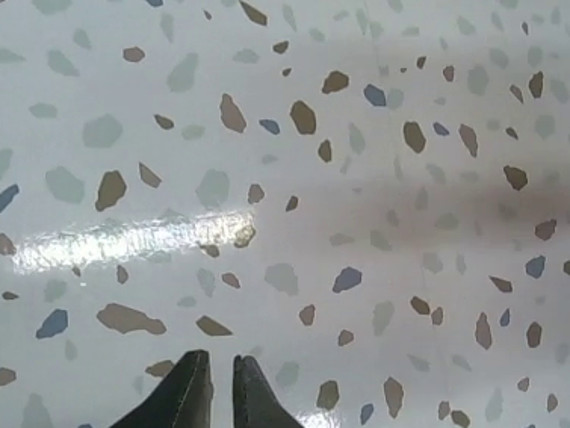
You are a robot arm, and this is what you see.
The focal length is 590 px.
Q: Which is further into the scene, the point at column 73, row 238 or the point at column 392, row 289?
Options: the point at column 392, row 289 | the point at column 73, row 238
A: the point at column 392, row 289
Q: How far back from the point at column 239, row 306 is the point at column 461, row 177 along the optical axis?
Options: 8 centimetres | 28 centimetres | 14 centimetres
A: 8 centimetres
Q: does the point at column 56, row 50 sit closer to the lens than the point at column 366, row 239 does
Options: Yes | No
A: Yes
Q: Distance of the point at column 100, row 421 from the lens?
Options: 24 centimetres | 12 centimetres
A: 24 centimetres
